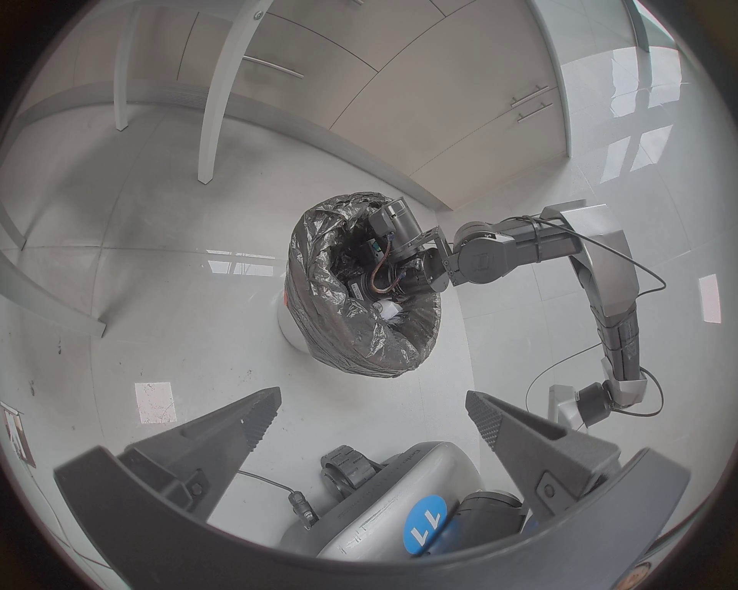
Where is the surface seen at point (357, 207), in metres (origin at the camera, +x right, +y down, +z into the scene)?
(-0.017, -0.115, 0.249)

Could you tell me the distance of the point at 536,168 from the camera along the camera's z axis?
65.8 centimetres

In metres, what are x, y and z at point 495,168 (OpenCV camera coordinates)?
(0.546, -0.554, 0.687)

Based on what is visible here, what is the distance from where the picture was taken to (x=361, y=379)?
486 mm

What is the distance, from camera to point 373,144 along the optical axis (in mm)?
565

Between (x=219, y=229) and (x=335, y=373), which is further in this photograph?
(x=335, y=373)

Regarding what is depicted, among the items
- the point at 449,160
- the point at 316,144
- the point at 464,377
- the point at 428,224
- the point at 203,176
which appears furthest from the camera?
the point at 428,224

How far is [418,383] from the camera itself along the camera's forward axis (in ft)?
2.04

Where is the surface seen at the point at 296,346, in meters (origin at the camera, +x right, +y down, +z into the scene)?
(-0.150, 0.105, 0.384)

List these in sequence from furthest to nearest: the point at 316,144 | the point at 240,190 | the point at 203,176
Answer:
the point at 316,144, the point at 240,190, the point at 203,176

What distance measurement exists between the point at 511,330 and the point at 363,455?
2.689 feet

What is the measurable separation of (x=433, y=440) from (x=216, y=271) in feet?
2.67

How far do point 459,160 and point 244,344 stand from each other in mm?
923

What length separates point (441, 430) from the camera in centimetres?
63.7

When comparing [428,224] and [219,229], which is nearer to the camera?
[219,229]

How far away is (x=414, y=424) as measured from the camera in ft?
1.83

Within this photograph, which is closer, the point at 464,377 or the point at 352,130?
the point at 352,130

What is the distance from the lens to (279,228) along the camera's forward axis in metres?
0.44

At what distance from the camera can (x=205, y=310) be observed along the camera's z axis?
0.30 metres

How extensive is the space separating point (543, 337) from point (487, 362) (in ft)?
0.95

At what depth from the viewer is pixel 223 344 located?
30.6cm

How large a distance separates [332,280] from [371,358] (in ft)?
0.30

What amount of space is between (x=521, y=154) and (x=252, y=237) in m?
1.02
